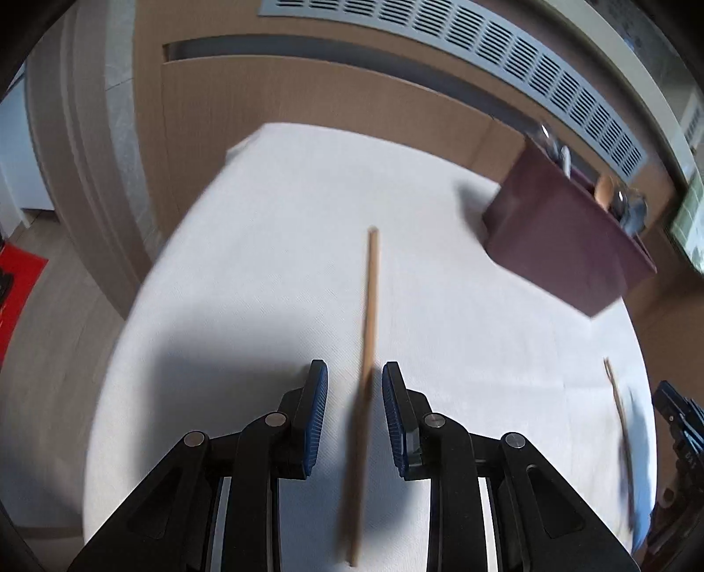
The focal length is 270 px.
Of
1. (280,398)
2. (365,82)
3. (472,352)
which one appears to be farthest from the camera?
(365,82)

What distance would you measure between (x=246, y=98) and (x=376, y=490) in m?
0.394

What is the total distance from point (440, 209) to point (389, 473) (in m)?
0.219

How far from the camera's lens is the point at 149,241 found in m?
0.403

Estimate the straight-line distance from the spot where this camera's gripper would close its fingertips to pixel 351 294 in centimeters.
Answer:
4.6

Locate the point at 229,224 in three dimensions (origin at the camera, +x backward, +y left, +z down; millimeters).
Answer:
(-166, 84, -50)

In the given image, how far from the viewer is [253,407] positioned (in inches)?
4.34

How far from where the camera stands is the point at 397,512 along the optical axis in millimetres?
96

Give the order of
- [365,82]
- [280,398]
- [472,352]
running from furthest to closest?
1. [365,82]
2. [472,352]
3. [280,398]

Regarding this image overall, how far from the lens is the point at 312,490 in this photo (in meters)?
0.095

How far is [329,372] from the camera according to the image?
5.09 inches

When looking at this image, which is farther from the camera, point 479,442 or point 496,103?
point 496,103

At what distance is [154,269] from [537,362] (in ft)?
0.888

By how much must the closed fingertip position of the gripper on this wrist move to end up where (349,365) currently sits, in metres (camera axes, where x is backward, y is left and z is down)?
(-0.003, 0.002, 0.000)

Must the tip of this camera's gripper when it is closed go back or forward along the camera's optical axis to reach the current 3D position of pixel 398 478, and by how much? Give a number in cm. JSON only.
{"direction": "back", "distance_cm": 2.4}

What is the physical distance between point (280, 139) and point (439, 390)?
27.5 centimetres

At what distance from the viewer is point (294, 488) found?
0.309 feet

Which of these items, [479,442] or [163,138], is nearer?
[479,442]

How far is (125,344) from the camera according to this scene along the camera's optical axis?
0.345 ft

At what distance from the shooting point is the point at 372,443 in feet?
0.373

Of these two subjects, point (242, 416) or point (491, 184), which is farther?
point (491, 184)

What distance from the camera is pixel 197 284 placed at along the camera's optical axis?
13.7 cm

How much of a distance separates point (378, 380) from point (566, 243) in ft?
0.617

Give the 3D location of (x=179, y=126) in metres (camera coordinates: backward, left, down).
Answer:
(-0.269, 0.248, -0.244)

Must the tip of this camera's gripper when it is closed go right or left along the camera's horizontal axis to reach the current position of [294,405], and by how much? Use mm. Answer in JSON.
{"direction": "left", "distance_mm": 21}

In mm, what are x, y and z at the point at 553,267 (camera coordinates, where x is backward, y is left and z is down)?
(-192, -178, -27)

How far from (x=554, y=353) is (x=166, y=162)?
1.800 feet
